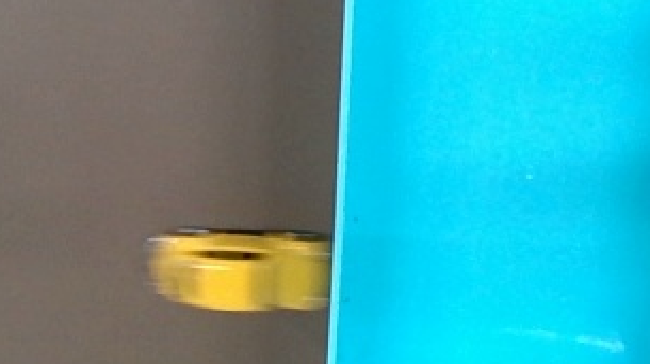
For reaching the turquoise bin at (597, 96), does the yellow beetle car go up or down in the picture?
up
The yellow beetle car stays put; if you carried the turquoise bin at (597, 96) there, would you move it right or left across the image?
left
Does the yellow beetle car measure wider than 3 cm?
yep
